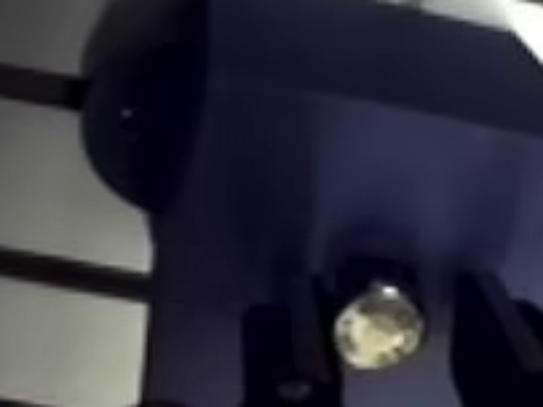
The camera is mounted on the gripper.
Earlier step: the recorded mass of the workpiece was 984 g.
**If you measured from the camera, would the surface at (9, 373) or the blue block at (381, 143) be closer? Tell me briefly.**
The nearer one is the blue block at (381, 143).

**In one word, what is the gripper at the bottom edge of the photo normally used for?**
Grasping

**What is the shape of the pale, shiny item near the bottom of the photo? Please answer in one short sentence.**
The pale, shiny item appears roughly round.

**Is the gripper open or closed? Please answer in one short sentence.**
The gripper is open.

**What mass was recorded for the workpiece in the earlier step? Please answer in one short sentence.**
The recorded mass of the workpiece was 984 g.

